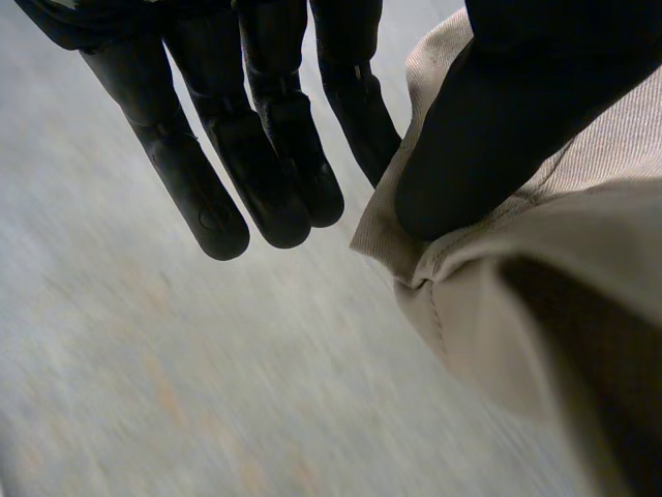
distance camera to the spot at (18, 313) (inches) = 23.5
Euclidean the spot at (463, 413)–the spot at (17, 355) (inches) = 24.7
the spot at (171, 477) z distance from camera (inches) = 20.2
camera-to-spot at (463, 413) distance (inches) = 20.9
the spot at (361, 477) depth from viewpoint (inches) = 19.9
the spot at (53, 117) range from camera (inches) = 28.5
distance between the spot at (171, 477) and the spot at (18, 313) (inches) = 13.3
